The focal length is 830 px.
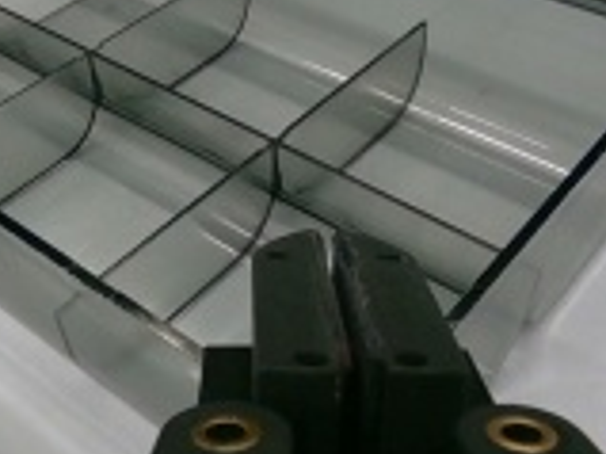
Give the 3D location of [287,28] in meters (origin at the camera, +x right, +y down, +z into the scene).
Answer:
(-0.005, -0.058, 0.245)

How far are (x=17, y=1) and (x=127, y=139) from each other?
0.236ft

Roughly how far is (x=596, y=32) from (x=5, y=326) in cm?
14.3

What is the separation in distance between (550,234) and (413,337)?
62mm

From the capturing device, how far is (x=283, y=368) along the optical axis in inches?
2.91

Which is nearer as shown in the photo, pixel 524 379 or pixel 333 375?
pixel 333 375

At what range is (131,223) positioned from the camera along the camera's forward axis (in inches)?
7.69

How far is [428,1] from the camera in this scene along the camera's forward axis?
210mm

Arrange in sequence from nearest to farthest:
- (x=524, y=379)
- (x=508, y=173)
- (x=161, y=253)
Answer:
(x=524, y=379), (x=161, y=253), (x=508, y=173)

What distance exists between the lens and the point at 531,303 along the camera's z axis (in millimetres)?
155

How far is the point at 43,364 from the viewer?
16.7 cm

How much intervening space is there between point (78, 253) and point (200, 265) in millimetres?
29

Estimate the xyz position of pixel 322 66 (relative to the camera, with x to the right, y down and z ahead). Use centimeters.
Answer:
(0.5, -4.6, 24.1)

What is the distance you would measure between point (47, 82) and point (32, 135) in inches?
0.55

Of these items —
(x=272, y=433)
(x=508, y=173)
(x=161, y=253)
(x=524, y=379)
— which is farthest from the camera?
(x=508, y=173)

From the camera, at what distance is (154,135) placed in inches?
8.57

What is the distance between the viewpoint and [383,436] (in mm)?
74

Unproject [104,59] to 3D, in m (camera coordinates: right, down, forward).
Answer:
(-0.049, -0.041, 0.203)

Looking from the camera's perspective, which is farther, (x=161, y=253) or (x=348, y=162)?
(x=348, y=162)

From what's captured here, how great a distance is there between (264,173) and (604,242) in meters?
0.08

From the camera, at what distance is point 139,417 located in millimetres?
158

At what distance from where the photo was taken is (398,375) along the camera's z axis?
73 millimetres
